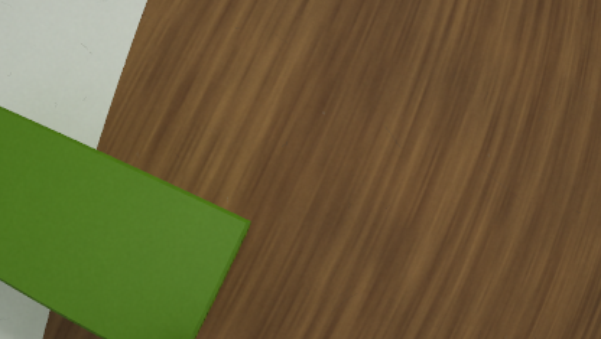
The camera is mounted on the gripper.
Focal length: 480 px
Which one is more in the foreground, the spot at pixel (36, 85) or the block at (59, 218)?
The block at (59, 218)

please estimate depth for the spot at pixel (98, 85)
In inches, please.
Approximately 7.8 inches

So how far away from us is the spot at pixel (25, 209) in this picture? In inches, please.
Approximately 4.9 inches

So how far is the spot at pixel (346, 170) from the block at (59, 218)? In inches, please.
Approximately 4.7 inches

Give me the depth of the spot at pixel (25, 35). In inches, please.
Approximately 7.8 inches

distance from camera to the spot at pixel (346, 170)? In inches, please.
Approximately 8.1 inches

Along the viewing direction, how far away is the spot at pixel (408, 305)? In inches, please.
Approximately 7.9 inches

From where this photo was taken, how far away is the spot at pixel (532, 119)? In inches, please.
Approximately 8.6 inches

